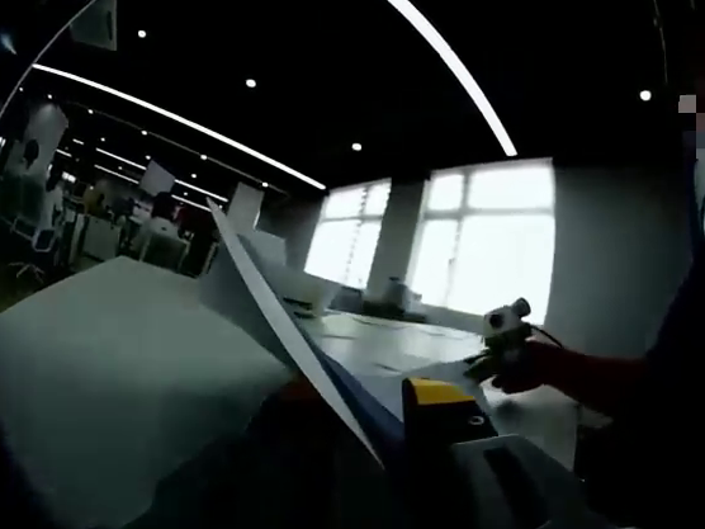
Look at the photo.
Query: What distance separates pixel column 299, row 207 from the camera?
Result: approximately 584 centimetres
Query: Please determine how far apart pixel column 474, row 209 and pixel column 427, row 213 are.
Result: approximately 66 centimetres
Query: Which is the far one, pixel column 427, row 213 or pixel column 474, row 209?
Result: pixel column 427, row 213
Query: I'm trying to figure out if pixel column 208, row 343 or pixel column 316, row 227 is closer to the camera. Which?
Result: pixel column 208, row 343
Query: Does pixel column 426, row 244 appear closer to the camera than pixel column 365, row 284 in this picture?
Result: yep
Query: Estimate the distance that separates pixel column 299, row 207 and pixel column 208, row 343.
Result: approximately 577 centimetres
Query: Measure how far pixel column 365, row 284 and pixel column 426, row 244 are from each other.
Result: approximately 106 centimetres
